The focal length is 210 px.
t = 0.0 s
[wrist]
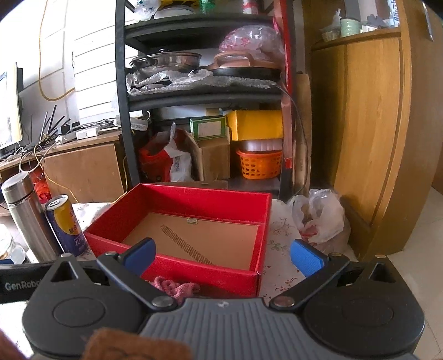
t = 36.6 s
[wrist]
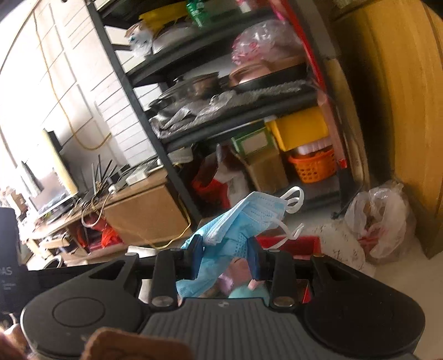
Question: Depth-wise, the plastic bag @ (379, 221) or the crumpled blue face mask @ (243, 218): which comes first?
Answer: The crumpled blue face mask.

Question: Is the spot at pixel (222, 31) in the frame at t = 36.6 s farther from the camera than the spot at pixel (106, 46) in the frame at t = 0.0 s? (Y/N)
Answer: N.

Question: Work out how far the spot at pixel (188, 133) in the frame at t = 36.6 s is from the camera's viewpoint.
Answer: 626 millimeters.

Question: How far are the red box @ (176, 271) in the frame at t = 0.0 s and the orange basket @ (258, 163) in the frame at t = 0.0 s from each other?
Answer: 654 millimeters.

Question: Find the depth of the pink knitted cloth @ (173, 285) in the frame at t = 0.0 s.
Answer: 230 millimeters.

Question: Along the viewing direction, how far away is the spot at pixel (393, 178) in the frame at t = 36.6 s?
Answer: 596 millimeters.

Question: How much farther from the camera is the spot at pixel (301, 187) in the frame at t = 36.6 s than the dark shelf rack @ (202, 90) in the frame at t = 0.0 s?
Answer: 178 millimeters.

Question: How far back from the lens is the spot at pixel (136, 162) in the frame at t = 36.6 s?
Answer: 1075 millimeters.

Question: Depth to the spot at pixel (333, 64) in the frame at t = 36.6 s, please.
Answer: 438 millimeters.

